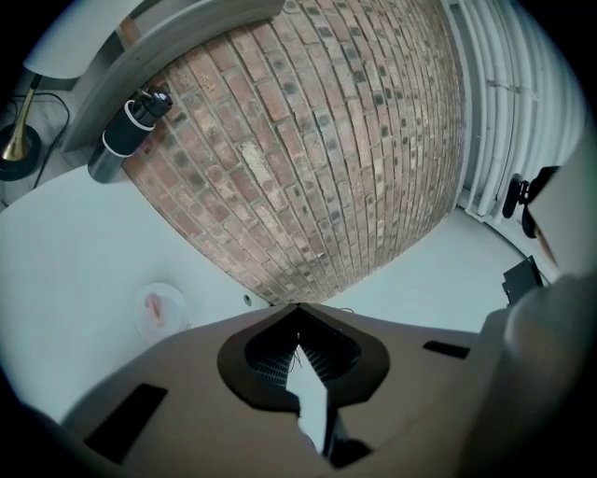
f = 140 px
From the camera, how far is the spot at pixel <356, 111>? No need to be exact. Answer: 34 centimeters or so.
Give the 3D distance separating the spot at pixel <291, 143> and the spot at pixel <274, 158>. No need to be exact. Answer: Close to 6 centimeters.
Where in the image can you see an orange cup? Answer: I can't tell, because I don't see any orange cup.
Point to a plate. Answer: <176, 301>
